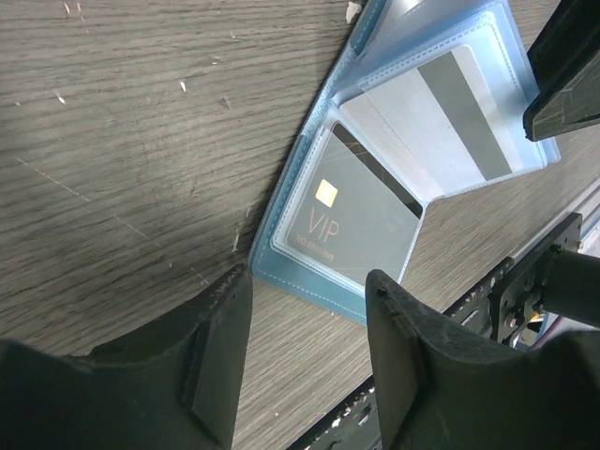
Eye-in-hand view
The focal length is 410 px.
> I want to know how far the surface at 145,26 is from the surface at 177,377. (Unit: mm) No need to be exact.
98 mm
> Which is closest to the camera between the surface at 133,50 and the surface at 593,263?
The surface at 133,50
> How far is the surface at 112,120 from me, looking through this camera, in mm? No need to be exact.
116 mm
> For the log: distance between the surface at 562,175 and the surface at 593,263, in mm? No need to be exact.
93 mm
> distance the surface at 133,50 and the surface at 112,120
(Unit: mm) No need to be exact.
21 mm
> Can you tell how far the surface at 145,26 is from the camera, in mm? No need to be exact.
117 mm
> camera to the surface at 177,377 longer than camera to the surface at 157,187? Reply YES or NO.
NO
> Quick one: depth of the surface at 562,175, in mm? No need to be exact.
388 mm
